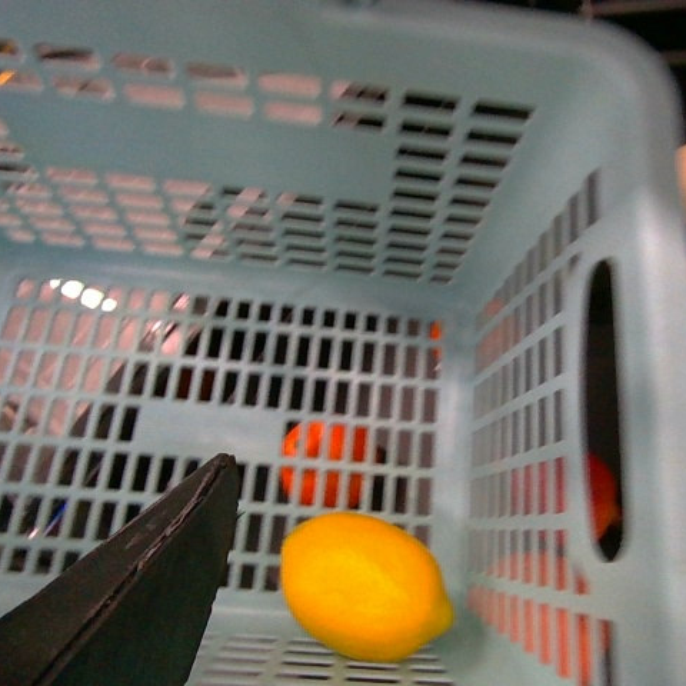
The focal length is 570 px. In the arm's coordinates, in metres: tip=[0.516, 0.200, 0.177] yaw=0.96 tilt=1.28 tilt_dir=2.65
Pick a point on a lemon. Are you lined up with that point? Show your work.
Lemon: pixel (363, 585)
Where the gripper would land if lowered straight down: (582, 664)
Gap right in the image ≈ -0.095 m
Gap up in the image ≈ 0.043 m
Image right, in the arm's axes = (cos(yaw), sin(yaw)) = (cos(0.96), sin(0.96)) = (0.574, 0.819)
Image up, in the arm's axes = (-sin(yaw), cos(yaw)) = (-0.819, 0.574)
Move = gap right · image right + gap up · image up = -0.095 · (0.574, 0.819) + 0.043 · (-0.819, 0.574) = (-0.090, -0.053) m
New position = tip + move = (0.516, 0.200) + (-0.090, -0.053) = (0.426, 0.147) m
Distance to move = √((-0.090)² + (-0.053)²) = 0.104 m
Lined up (within 0.02 m)? 0.104 ≥ 0.02, so no
